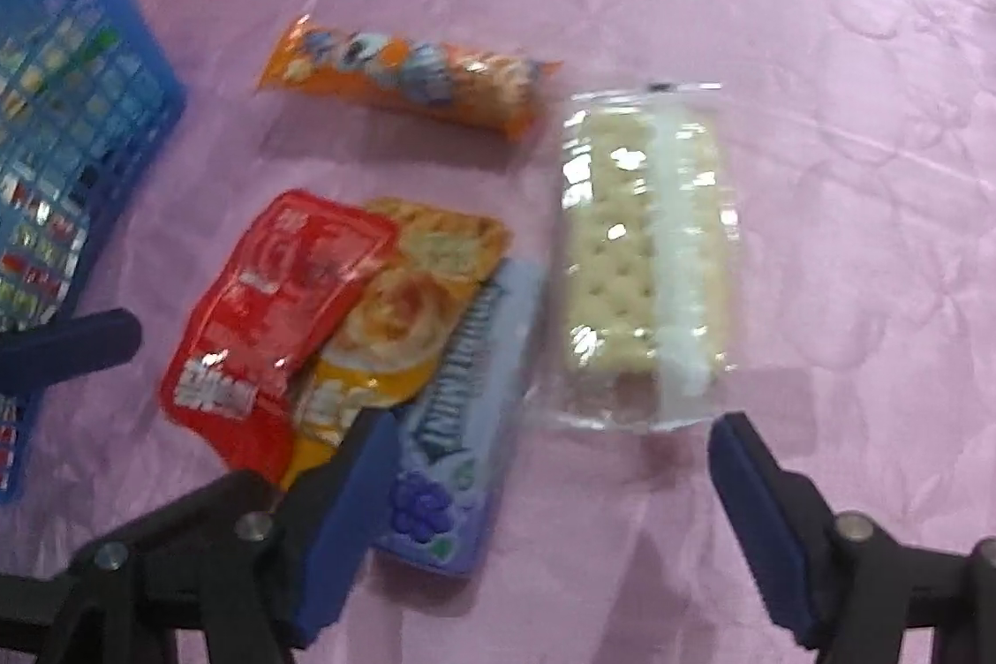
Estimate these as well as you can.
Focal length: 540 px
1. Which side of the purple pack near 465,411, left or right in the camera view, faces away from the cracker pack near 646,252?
left
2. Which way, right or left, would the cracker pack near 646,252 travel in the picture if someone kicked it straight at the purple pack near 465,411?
left
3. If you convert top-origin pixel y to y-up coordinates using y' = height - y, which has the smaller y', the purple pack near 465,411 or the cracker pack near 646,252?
the purple pack
